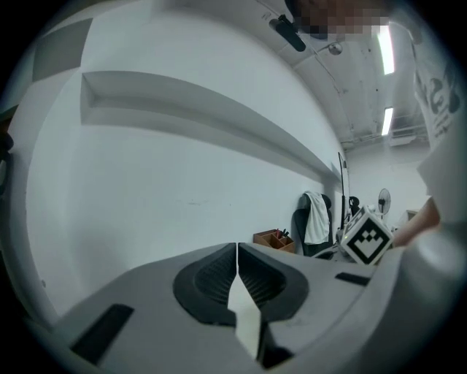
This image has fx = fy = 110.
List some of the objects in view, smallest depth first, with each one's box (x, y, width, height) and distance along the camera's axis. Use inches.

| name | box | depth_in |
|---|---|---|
| brown wooden organizer box | [253, 229, 43, 24] | 24.2 |
| white towel | [304, 191, 25, 53] | 29.9 |
| black office chair | [293, 194, 40, 62] | 33.1 |

